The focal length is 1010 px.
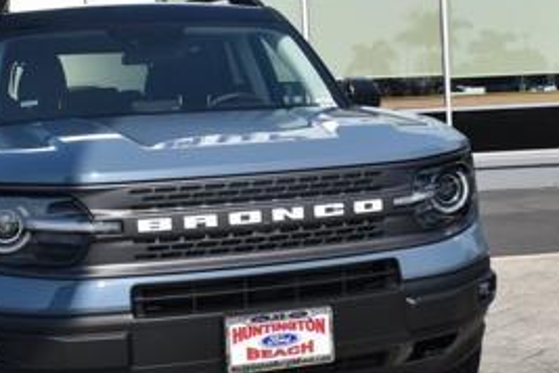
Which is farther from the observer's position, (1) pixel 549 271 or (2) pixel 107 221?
(1) pixel 549 271

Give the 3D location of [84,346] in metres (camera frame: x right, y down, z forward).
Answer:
(-0.60, 0.50, 3.16)

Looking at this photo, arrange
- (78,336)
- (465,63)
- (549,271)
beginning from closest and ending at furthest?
(78,336), (549,271), (465,63)

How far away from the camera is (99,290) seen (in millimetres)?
3211

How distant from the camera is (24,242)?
3.31m

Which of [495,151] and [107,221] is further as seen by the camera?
[495,151]

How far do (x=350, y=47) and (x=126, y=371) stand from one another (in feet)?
36.2

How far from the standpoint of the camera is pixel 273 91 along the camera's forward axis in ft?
15.5

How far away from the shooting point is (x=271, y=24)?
202 inches

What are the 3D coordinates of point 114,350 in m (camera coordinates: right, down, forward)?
(-0.51, 0.51, 3.17)

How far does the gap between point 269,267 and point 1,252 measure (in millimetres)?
868

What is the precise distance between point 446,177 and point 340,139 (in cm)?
43

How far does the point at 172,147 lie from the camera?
3497mm

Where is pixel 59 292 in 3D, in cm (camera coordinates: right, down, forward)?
(-69, 33, 321)

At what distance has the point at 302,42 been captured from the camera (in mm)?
5097

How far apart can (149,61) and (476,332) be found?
6.49 ft

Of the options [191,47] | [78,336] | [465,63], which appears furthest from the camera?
[465,63]

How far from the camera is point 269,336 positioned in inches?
129

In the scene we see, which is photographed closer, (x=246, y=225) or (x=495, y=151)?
(x=246, y=225)

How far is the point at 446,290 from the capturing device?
350 centimetres

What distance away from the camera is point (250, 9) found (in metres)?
5.23

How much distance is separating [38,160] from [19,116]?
99 centimetres

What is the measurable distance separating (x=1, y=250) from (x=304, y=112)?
152 cm
